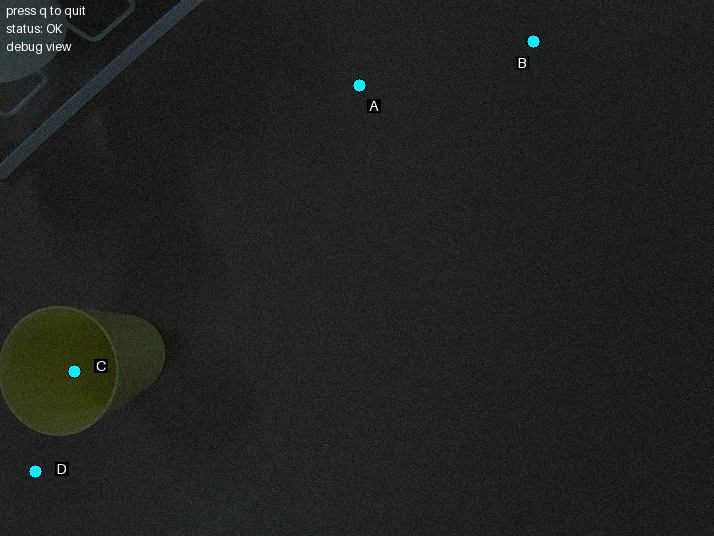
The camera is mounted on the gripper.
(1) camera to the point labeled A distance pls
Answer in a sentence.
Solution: The camera is 0.369 m from the point labeled A.
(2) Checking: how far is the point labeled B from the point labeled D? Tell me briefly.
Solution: Around 0.473 m, point to point.
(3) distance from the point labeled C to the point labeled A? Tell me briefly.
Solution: About 0.277 m.
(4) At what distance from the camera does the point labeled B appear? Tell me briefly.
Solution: Estimated at 0.359 m.
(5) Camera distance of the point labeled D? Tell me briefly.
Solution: About 0.380 m.
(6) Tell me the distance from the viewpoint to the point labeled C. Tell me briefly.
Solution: Roughly 0.347 m from the viewpoint.
